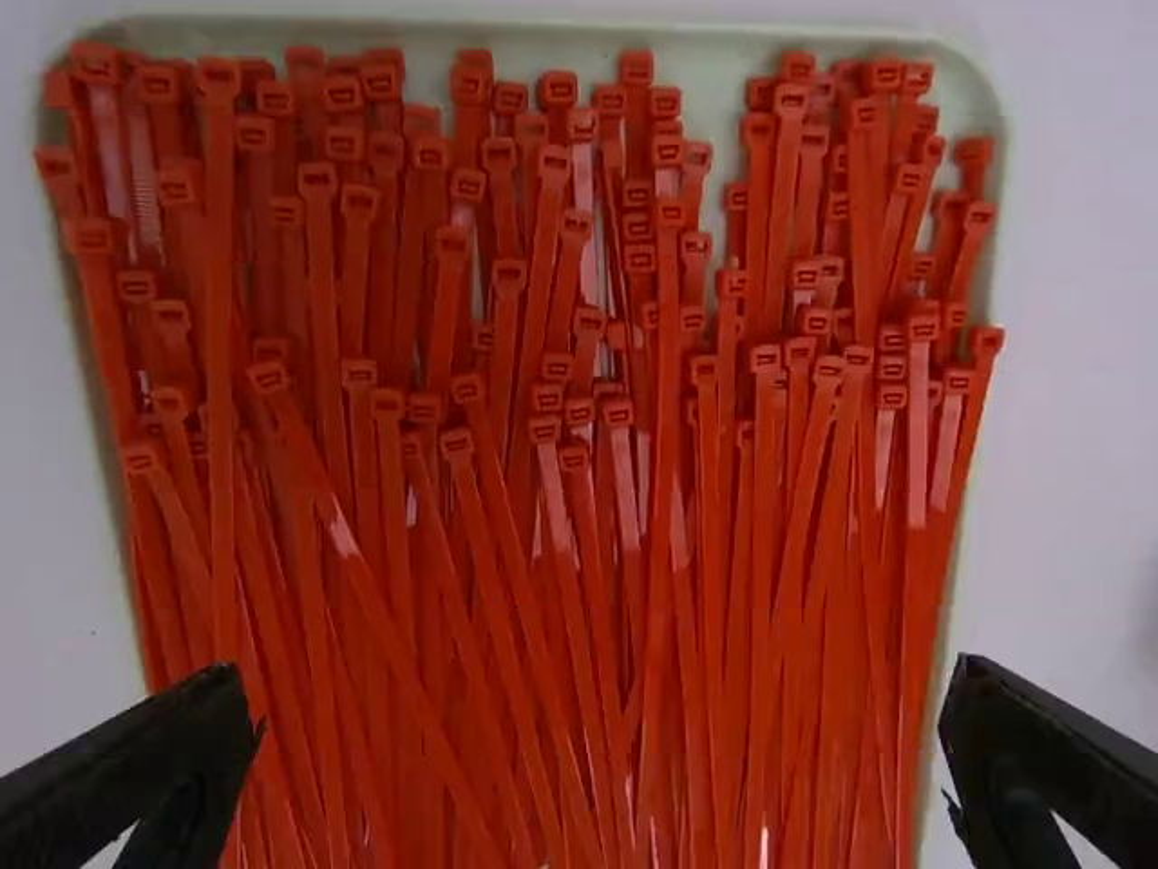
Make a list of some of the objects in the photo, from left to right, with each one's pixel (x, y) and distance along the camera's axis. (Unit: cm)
red cable tie: [218, 80]; 17.1 cm
red cable tie: [256, 134]; 17.5 cm
red cable tie: [270, 381]; 18.5 cm
red cable tie: [359, 207]; 18.4 cm
red cable tie: [382, 80]; 18.0 cm
red cable tie: [471, 84]; 18.5 cm
red cable tie: [498, 154]; 19.0 cm
red cable tie: [531, 129]; 18.9 cm
red cable tie: [576, 225]; 19.6 cm
red cable tie: [635, 69]; 19.3 cm
red cable tie: [695, 248]; 20.5 cm
red cable tie: [697, 160]; 20.3 cm
red cable tie: [757, 131]; 20.1 cm
red cable tie: [789, 105]; 19.7 cm
red cable tie: [815, 138]; 20.2 cm
red cable tie: [974, 156]; 21.3 cm

